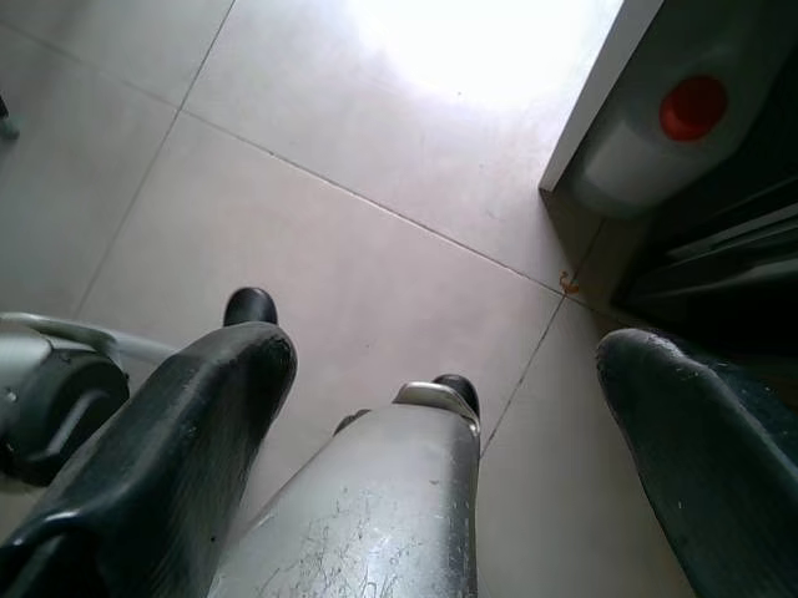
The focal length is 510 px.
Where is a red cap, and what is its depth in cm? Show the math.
Position in the image: (678, 126)
Edges: (673, 88), (712, 128)
Size in pixels = √((712 - 673)² + (128 - 88)²) = 56 px
Real size ≈ 4.8 cm
Depth = focal length · real size / size in pixels = 510 · 4.8 / 56 = 43.7 cm
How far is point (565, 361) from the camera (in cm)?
64.3
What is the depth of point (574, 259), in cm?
64.4
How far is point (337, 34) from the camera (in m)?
0.68
